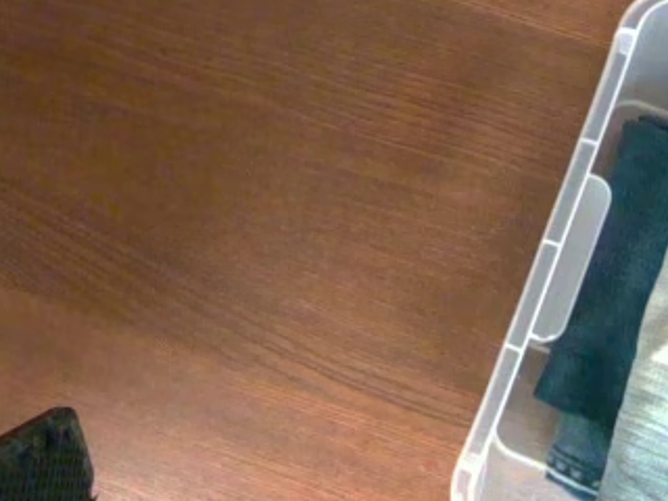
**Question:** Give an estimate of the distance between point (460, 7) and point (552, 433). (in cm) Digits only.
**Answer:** 29.0

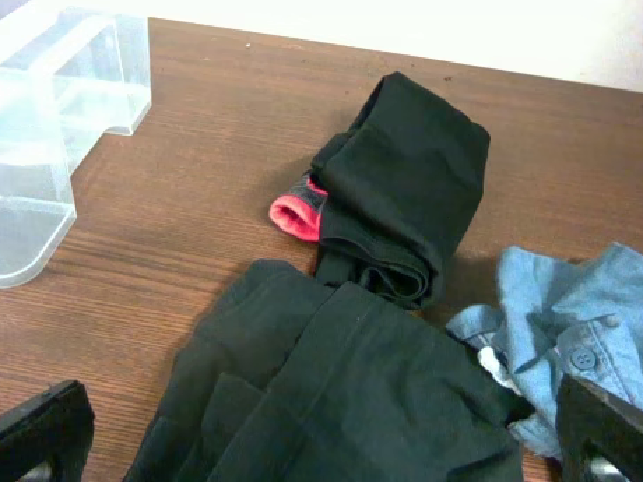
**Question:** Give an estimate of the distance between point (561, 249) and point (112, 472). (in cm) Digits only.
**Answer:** 33.0

